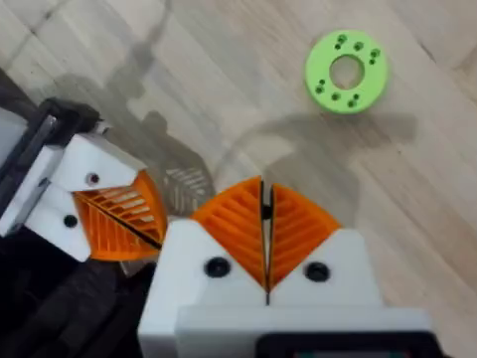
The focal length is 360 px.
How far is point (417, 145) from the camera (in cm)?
41.2
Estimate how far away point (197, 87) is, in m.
0.422
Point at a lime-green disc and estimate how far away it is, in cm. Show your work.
Pixel: (345, 43)
Opposite edges: (316, 101), (375, 42)
Apparent size = sqrt((375 - 316)**2 + (101 - 42)**2) = 83 px
Actual size ~ 8.6 cm
Distance from the camera = focal length * actual size / apparent size = 360 * 8.6 / 83 = 37.3 cm
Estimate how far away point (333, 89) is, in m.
0.391
